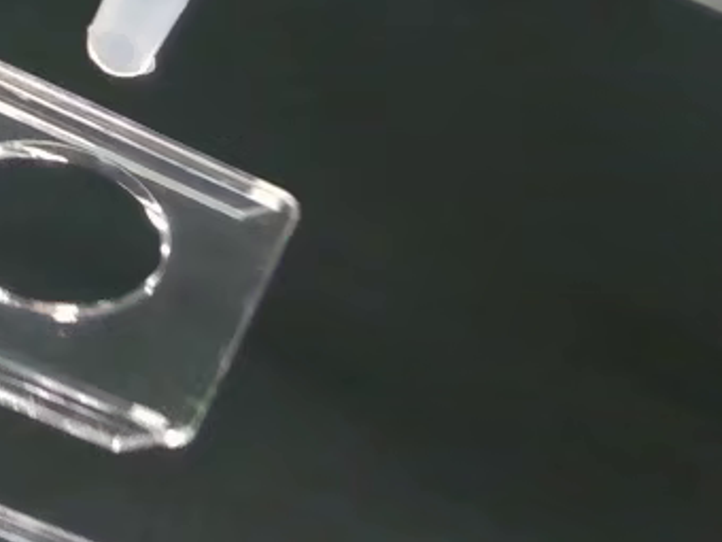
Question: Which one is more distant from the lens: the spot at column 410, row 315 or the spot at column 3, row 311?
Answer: The spot at column 410, row 315

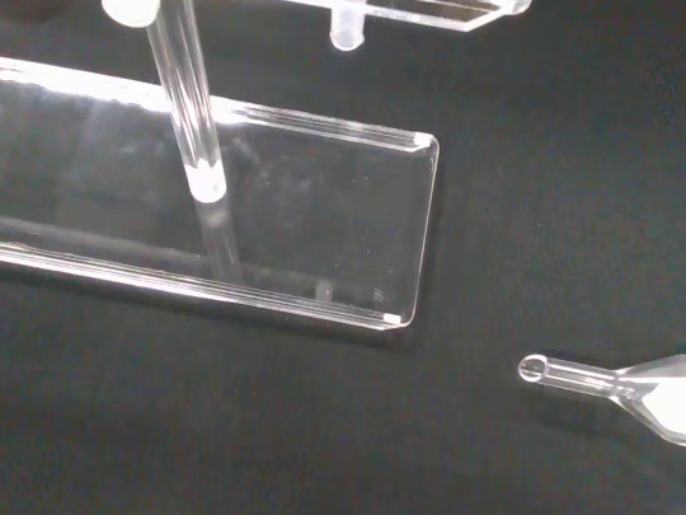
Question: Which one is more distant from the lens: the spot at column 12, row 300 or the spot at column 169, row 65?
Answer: The spot at column 12, row 300

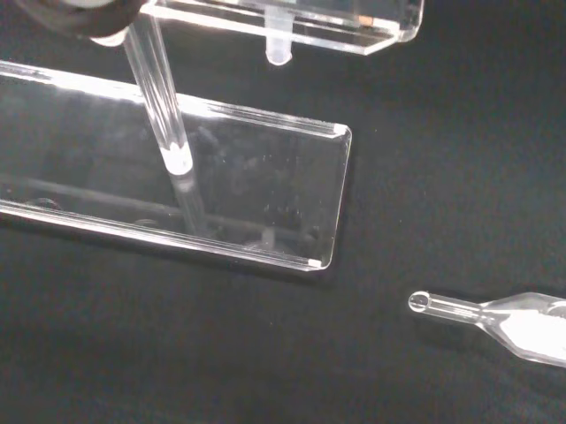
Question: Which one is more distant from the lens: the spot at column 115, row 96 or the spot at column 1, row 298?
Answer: The spot at column 115, row 96

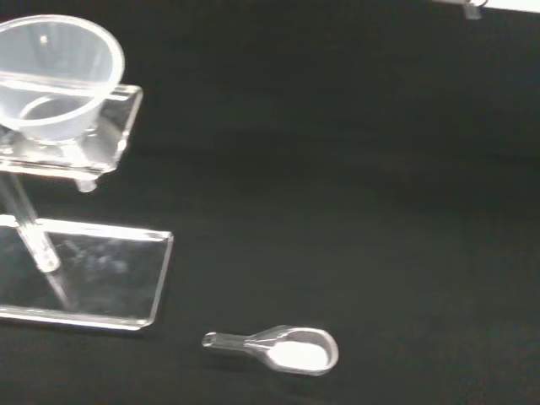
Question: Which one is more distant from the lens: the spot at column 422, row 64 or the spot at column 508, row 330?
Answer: The spot at column 422, row 64

